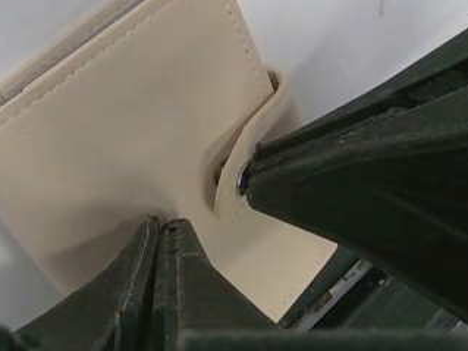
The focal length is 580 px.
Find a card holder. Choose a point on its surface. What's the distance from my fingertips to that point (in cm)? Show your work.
Where the fingertips would meet: at (164, 232), depth ≈ 14.9 cm
Card holder: at (141, 116), depth ≈ 14.0 cm
Forward = object depth − fingertip depth = 14.0 − 14.9 = -0.9 cm
Right of the fingertips ≈ -0.5 cm
Down from the fingertips ≈ -2.9 cm
Distance = √(forward² + right² + down²) = √((-0.9)² + (-0.5)² + (-2.9)²) = 3.1 cm
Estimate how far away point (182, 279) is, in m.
0.099
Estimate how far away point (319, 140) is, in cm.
14.1
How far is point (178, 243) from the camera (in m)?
0.122
